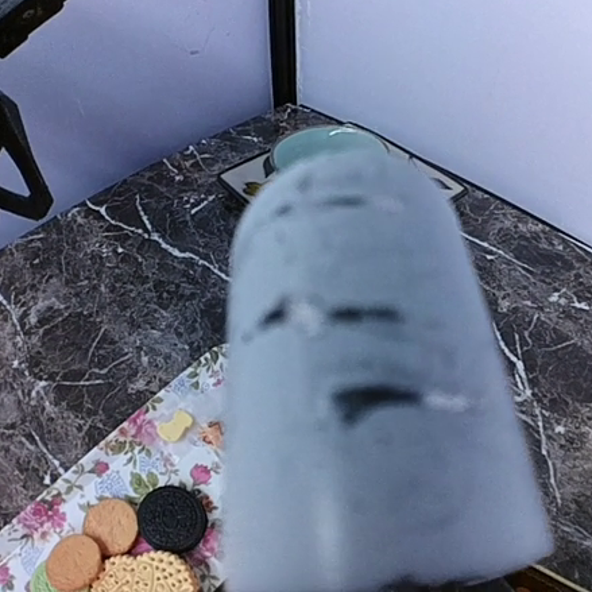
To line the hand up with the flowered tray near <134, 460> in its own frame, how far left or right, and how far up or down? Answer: Shift 0.163 m left and 0.157 m down.
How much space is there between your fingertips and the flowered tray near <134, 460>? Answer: I'd put it at 0.263 m.
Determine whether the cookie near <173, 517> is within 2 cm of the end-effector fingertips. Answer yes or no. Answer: No
